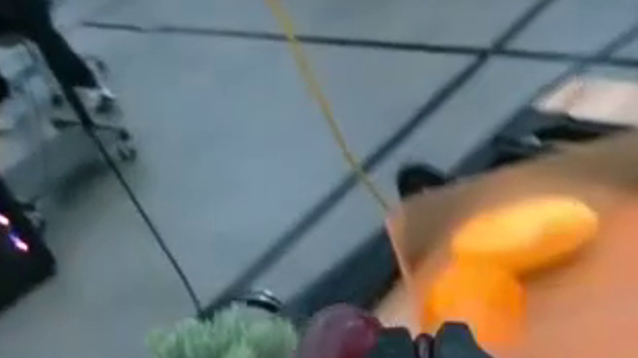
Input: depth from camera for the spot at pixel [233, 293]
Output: 198.0 cm.
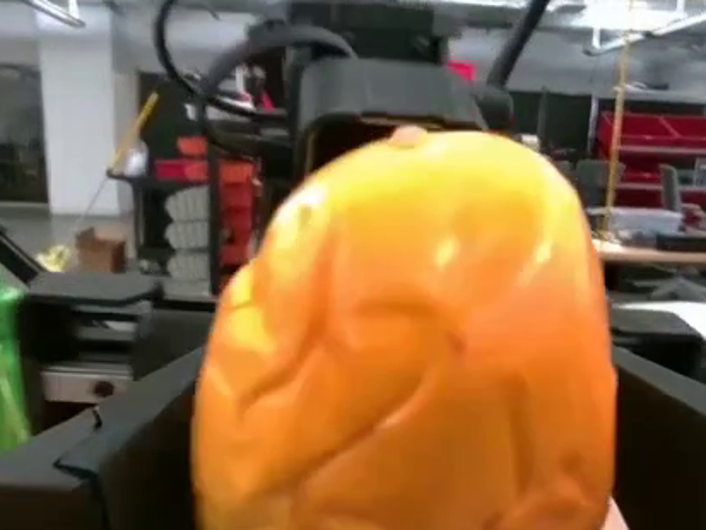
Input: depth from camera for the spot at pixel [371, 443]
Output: 6.6 cm.
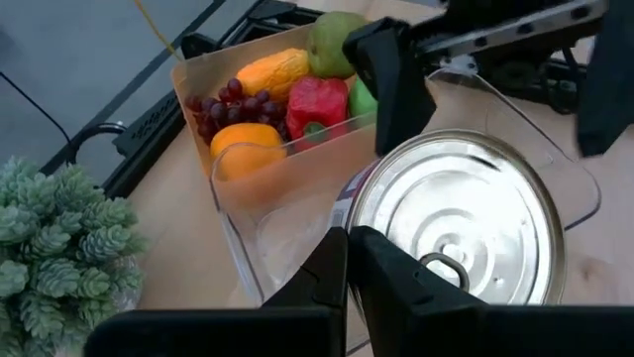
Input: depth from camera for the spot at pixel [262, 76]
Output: 37.7 cm.
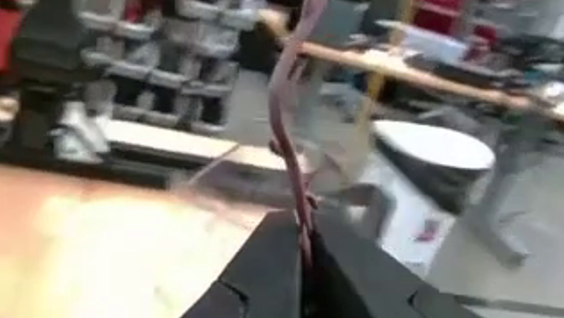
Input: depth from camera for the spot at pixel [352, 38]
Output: 244.4 cm.
